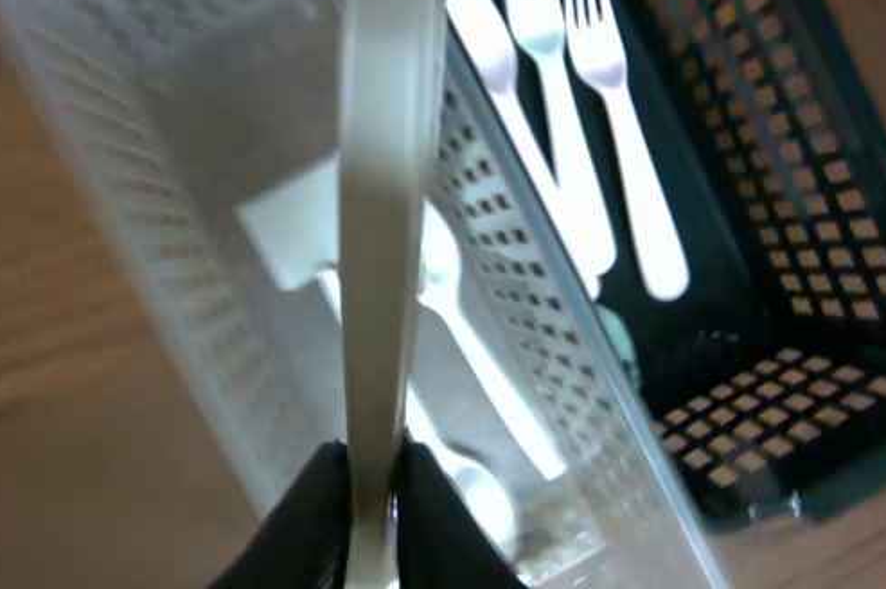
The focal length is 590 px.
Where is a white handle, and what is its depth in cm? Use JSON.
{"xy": [662, 263], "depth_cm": 27.5}
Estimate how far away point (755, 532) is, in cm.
29.1
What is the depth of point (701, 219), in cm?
28.0
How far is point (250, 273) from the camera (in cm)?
27.4
